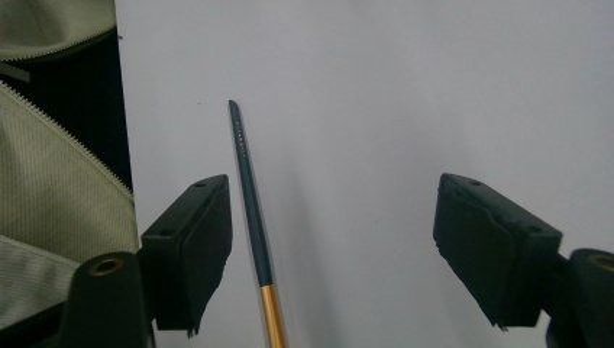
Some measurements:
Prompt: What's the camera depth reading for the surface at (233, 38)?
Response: Roughly 205 mm.

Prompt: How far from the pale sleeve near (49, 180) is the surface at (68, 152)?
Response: Roughly 21 mm.

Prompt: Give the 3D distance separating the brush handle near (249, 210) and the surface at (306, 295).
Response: Roughly 55 mm.

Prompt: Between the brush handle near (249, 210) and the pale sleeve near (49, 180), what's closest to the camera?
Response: The brush handle.

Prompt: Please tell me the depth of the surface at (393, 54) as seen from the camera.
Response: Roughly 205 mm.

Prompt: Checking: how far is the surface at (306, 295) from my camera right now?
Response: Roughly 168 mm.

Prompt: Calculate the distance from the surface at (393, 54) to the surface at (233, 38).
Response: Roughly 105 mm.

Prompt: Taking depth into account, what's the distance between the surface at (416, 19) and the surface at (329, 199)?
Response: Roughly 138 mm.

